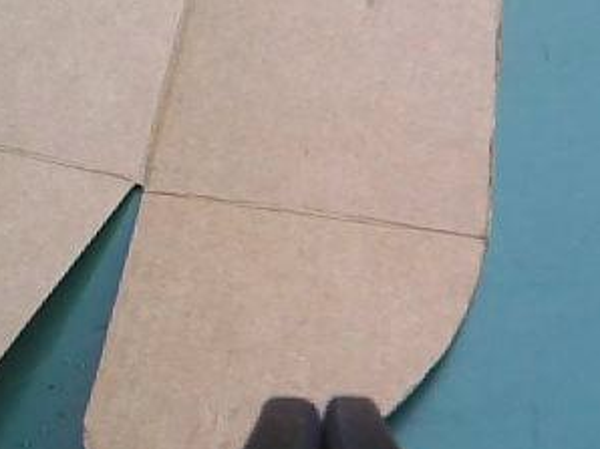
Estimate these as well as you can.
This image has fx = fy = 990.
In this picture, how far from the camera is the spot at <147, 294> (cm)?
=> 27.1cm
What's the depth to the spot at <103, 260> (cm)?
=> 27.6cm
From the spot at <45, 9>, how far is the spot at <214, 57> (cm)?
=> 5.7cm
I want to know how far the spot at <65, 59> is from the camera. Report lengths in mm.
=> 307mm
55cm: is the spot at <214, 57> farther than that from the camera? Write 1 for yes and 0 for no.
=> 0
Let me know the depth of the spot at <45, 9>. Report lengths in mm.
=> 316mm
